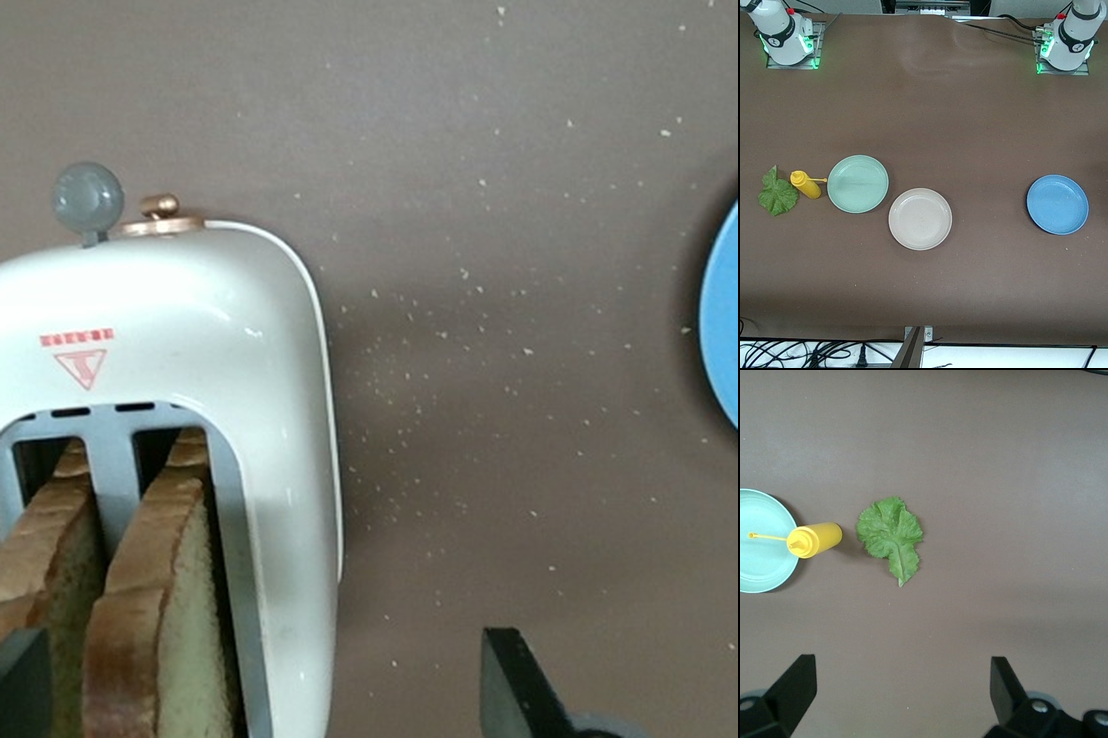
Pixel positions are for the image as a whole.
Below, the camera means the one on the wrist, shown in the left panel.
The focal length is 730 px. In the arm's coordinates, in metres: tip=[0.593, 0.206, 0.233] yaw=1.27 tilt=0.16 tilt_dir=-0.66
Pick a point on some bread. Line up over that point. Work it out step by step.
Bread: at (129, 630)
Spot straight below the gripper: (297, 492)
Error right in the image ≈ -0.039 m
Error up in the image ≈ -0.010 m
Image right, in the arm's axes = (cos(yaw), sin(yaw)) = (cos(1.27), sin(1.27)) = (0.296, 0.955)
Image up, in the arm's axes = (-sin(yaw), cos(yaw)) = (-0.955, 0.296)
Move = error right × image right + error up × image up = -0.039 × (0.296, 0.955) + (-0.010) × (-0.955, 0.296) = (-0.002, -0.040) m
Goal = tip + move = (0.593, 0.206) + (-0.002, -0.040) = (0.591, 0.166) m
Length of the move = √((-0.002)² + (-0.040)²) = 0.040 m
Lined up to begin with (within 0.02 m)? 0.040 ≥ 0.02, so no
